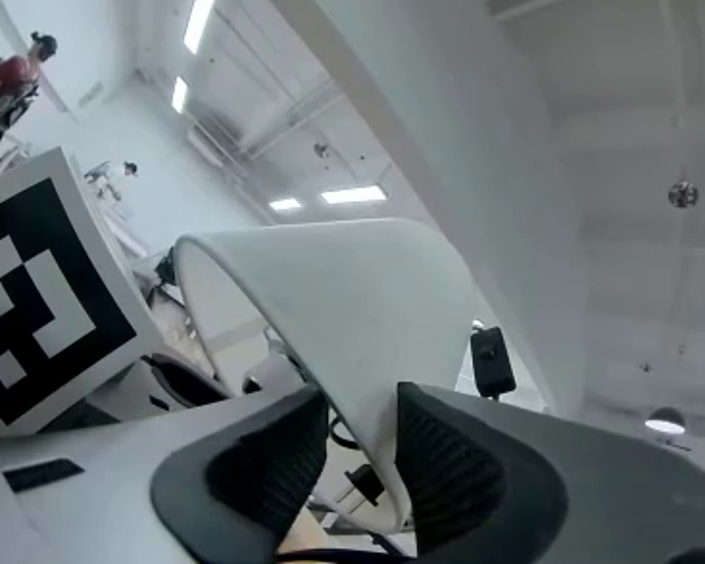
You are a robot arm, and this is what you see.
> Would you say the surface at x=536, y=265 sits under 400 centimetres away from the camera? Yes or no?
Yes.
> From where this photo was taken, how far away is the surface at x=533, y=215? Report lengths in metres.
2.200 metres.
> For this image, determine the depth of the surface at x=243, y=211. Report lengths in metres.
5.983 metres.
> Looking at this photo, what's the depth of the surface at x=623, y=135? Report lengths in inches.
67.5 inches.
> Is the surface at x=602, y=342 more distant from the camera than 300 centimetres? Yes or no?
Yes.
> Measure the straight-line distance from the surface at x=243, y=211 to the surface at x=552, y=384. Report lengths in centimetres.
647.2 centimetres.
